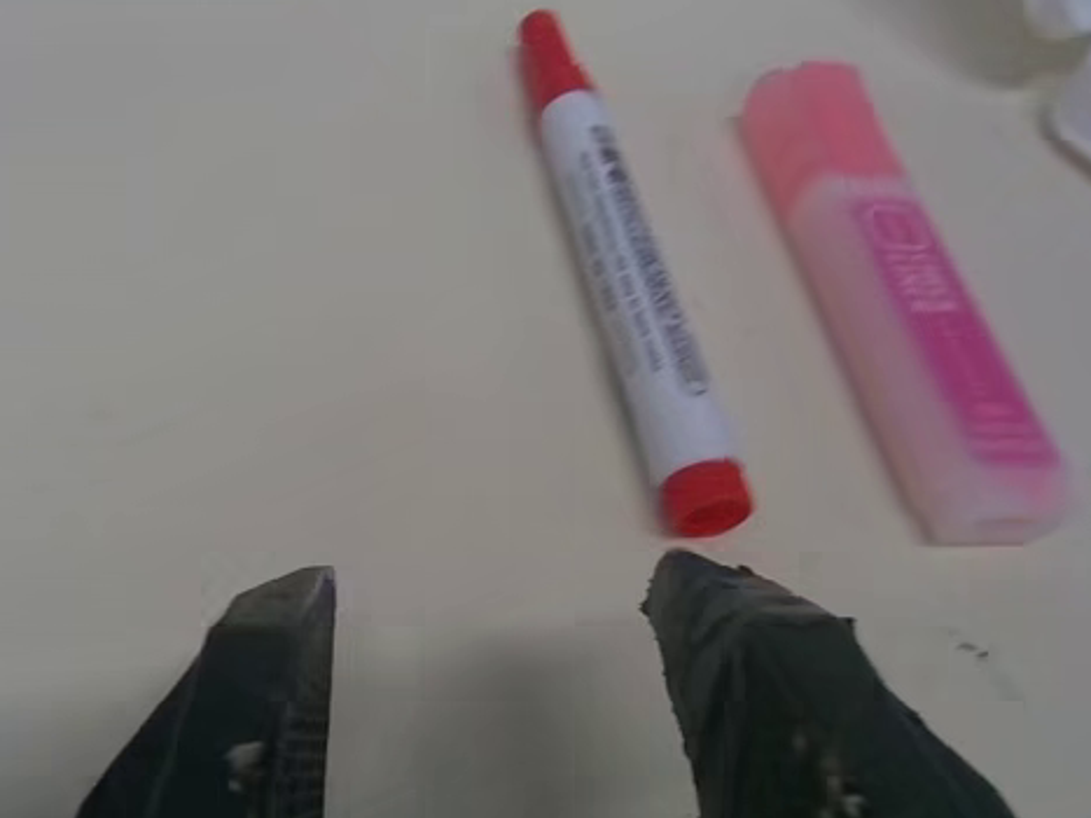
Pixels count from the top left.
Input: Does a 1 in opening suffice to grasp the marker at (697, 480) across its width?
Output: yes
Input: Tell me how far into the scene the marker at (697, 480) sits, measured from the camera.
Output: 5.3 in
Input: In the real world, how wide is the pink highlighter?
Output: 0.9 in
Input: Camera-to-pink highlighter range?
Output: 5.5 in
